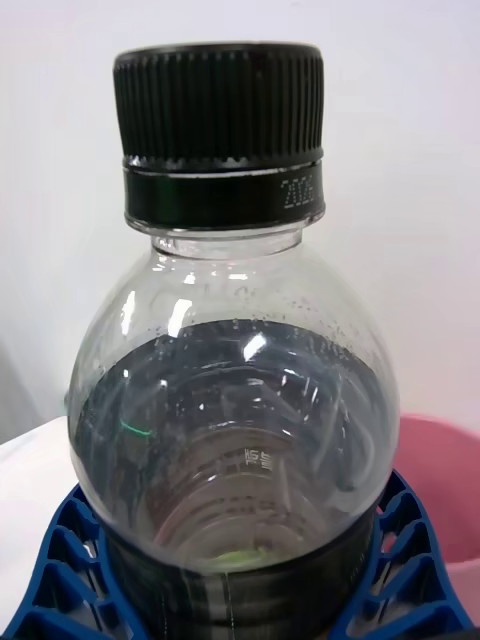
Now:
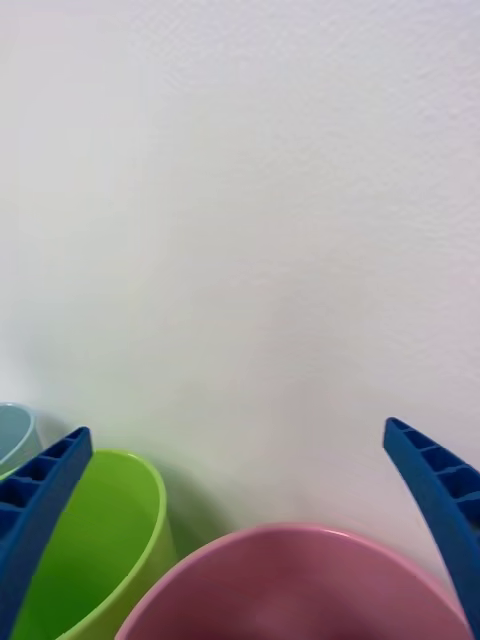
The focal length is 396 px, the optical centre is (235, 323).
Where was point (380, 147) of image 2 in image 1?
[447, 186]
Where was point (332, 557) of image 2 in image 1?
[411, 435]
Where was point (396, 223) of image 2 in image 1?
[455, 226]
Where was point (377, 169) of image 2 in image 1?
[445, 198]
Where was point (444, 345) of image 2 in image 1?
out of view
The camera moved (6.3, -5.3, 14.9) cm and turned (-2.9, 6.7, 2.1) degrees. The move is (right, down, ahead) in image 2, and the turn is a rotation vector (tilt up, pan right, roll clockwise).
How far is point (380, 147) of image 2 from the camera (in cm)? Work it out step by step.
Same point in image 1: (447, 186)
Lens distortion: small
Corrected for the turn = (447, 186) rotated by (2.9, -6.7, -2.1) degrees = (389, 164)
Parallax in y = 164 − 147 = 17 px
Pixels from centre = 164 − 323 = -159 px
Depth = (focal length × move down − pixels from centre × move ahead) / parallax = (396 × (-5.3) − (-159) × 14.9) / 17 = (-2098.8 − (-2369.1)) / 17 = 270.3 / 17 = 15.9 cm
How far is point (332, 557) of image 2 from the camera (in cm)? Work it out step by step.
Same point in image 1: (411, 435)
Lens distortion: small
Corrected for the turn = (411, 435) rotated by (2.9, -6.7, -2.1) degrees = (360, 404)
Parallax in y = 404 − 557 = -153 px
Pixels from centre = 404 − 323 = 81 px
Depth = (focal length × move down − pixels from centre × move ahead) / parallax = (396 × (-5.3) − 81 × 14.9) / (-153) = (-2098.8 − 1206.9) / (-153) = -3305.7 / (-153) = 21.6 cm
